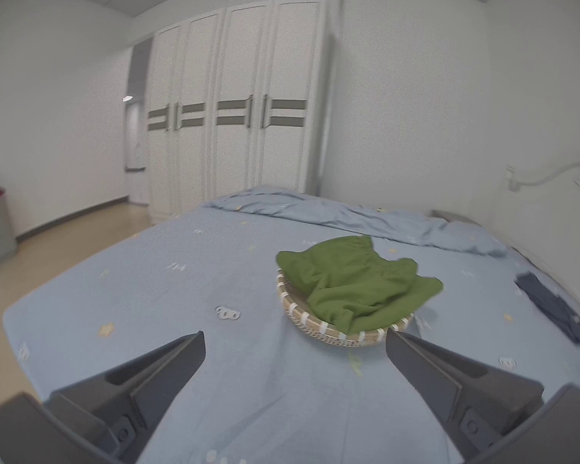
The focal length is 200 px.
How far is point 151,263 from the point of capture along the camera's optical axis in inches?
18.79

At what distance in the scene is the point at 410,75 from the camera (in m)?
1.304

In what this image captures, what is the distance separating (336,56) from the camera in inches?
54.92

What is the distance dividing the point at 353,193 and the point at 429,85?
4.167 ft

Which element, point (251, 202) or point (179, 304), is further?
point (251, 202)

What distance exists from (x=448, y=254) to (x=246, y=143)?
4.658 feet

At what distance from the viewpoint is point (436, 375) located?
0.165 feet

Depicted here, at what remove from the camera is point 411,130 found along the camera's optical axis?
148.3 cm

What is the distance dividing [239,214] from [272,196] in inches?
8.46

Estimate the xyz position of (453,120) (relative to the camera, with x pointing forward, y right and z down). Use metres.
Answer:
(1.335, 1.492, -1.035)

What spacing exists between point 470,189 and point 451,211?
310mm

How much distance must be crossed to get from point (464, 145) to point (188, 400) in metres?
2.360

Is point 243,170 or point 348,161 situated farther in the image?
point 348,161

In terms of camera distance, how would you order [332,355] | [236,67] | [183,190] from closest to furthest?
[332,355], [236,67], [183,190]

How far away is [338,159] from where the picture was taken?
5.708 feet

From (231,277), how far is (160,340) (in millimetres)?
220

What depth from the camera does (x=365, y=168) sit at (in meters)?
1.705

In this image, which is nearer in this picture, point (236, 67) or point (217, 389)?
point (217, 389)

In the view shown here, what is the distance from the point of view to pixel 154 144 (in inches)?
60.95

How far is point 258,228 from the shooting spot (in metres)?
0.789

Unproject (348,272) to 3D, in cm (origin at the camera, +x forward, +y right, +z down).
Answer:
(39.4, 12.0, 8.3)

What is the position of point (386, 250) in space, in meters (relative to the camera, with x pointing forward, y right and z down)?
(0.694, 0.360, 0.068)

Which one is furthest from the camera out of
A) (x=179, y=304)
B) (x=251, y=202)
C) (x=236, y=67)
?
(x=236, y=67)
